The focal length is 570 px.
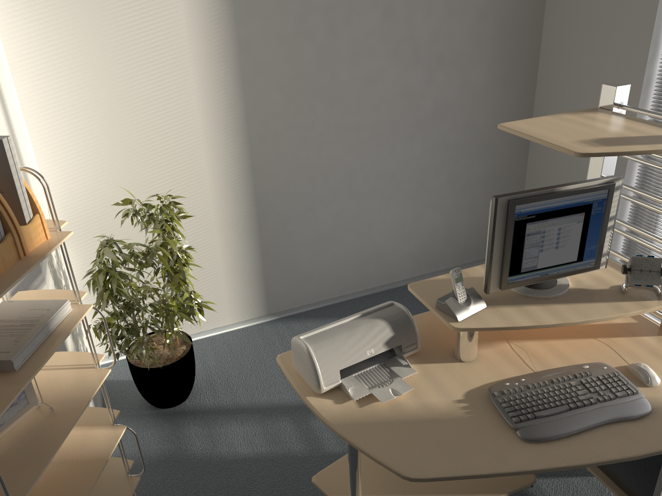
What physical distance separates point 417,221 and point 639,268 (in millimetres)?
1835

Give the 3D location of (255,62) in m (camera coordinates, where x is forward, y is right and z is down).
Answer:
(2.99, -0.39, -0.97)

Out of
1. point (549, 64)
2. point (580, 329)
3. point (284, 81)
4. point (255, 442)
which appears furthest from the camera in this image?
point (549, 64)

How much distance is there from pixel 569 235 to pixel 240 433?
1.77 meters

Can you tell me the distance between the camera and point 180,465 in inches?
103

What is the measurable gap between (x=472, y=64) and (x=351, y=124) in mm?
859

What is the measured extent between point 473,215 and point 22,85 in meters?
2.81

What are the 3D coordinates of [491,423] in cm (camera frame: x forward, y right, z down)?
(178, 50, 55)

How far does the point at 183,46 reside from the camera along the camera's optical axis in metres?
2.82

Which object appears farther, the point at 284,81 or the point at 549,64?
the point at 549,64

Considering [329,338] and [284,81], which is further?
[284,81]

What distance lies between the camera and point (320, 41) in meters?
3.08

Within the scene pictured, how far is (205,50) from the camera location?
2873 mm

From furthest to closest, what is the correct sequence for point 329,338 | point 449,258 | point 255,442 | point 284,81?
point 449,258 > point 284,81 > point 255,442 > point 329,338

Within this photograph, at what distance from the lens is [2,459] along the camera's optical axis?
1.54 metres

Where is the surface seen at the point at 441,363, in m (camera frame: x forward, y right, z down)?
(2.05, 0.40, 0.41)

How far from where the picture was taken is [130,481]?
208 centimetres

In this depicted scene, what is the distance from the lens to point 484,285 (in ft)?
6.81

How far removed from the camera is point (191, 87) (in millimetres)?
2918

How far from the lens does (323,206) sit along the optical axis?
11.5ft

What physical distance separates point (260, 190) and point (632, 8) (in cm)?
219

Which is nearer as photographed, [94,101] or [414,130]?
[94,101]

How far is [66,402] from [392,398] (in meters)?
1.01
